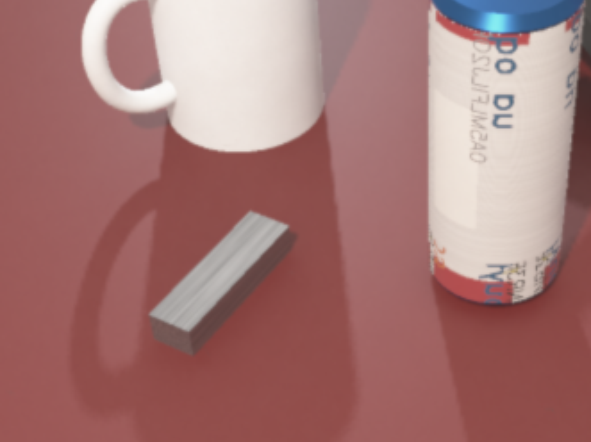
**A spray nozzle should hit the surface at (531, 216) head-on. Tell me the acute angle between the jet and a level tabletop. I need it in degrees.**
0

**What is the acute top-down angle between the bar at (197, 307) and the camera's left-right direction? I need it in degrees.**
57

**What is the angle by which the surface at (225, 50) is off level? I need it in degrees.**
90

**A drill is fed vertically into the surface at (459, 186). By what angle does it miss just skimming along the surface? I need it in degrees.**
0

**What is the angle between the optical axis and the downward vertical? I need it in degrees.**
49

